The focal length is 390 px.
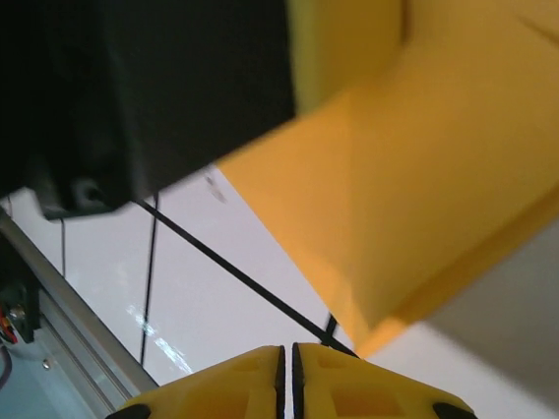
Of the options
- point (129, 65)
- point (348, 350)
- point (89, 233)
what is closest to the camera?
point (129, 65)

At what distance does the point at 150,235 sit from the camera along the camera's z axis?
189mm

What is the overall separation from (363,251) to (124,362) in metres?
0.188

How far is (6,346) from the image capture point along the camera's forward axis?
401 millimetres

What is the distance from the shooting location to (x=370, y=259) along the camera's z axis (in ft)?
0.371

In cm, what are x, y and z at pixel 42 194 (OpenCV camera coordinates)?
(-4.7, -0.3, 7.7)

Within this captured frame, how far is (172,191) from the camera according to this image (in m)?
0.170

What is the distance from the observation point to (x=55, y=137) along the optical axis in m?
0.073

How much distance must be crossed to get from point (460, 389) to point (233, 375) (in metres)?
0.067

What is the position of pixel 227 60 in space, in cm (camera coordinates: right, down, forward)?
(-0.9, -2.5, 6.7)

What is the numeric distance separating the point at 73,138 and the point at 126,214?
13.4 centimetres

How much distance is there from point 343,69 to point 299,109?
13 millimetres

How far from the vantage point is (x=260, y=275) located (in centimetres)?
14.4

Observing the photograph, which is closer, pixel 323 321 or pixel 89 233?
pixel 323 321

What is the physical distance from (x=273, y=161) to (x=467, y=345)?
7.9 centimetres

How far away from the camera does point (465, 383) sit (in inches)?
3.97

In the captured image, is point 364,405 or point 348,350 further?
point 348,350

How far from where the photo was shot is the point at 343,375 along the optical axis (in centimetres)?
7.2

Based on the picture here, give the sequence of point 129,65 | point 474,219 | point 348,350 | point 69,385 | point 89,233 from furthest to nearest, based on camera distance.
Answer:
point 69,385, point 89,233, point 348,350, point 474,219, point 129,65

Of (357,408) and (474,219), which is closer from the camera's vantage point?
(357,408)

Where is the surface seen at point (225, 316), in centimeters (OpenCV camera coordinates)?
(-2.2, 4.5, 16.2)

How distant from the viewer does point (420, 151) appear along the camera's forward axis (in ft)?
0.323
